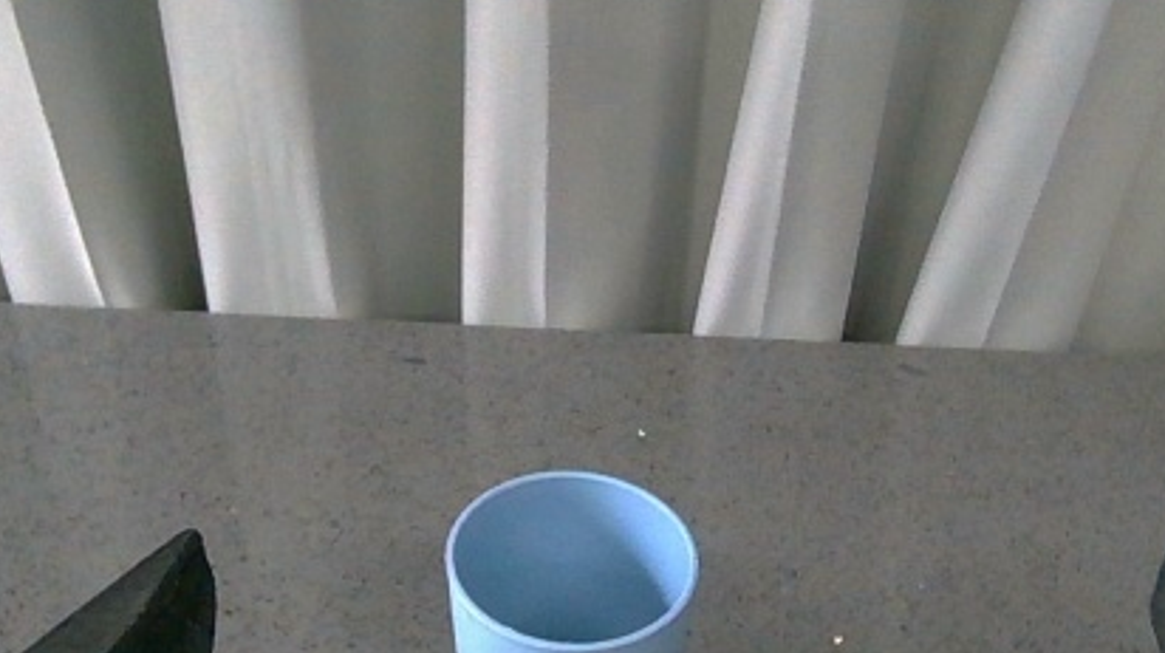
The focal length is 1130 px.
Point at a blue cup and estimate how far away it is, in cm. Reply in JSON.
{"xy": [572, 561], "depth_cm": 39.0}
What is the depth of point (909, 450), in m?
0.559
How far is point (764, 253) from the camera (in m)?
0.610
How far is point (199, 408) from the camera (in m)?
0.579
